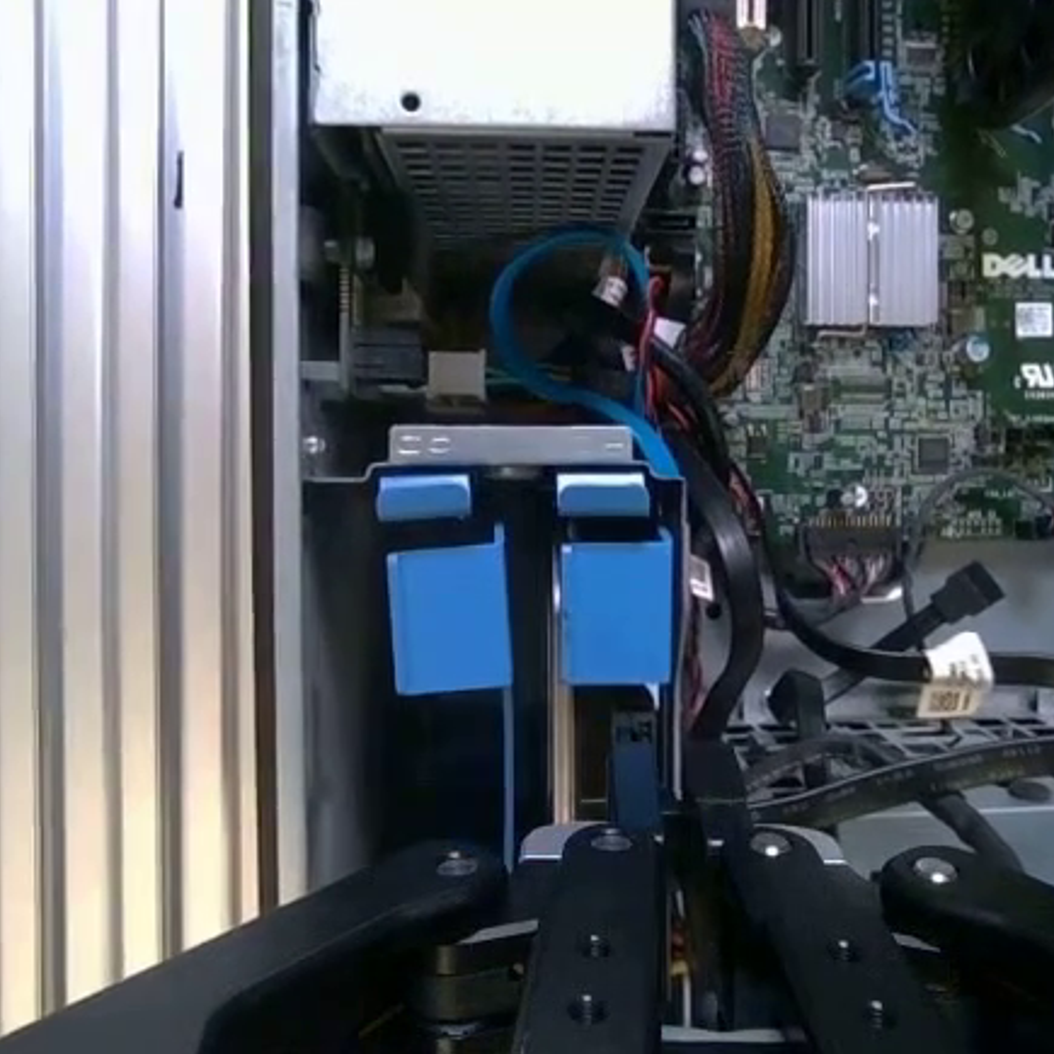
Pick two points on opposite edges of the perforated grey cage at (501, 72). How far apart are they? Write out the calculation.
Physical span ≈ 6.1 cm
Edges: (313, 72), (674, 72)
Span in pixels = 674 - 313 = 361 px
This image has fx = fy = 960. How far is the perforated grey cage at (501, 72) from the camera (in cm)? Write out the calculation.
Depth = focal length * physical span / span in pixels = 960 * 6.1 / 361 = 16.2 cm
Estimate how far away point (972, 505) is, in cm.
32.1
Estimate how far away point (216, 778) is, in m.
0.322
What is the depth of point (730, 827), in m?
0.127
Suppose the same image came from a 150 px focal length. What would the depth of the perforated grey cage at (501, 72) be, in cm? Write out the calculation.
Depth = focal length * physical span / span in pixels = 150 * 6.1 / 361 = 2.5 cm
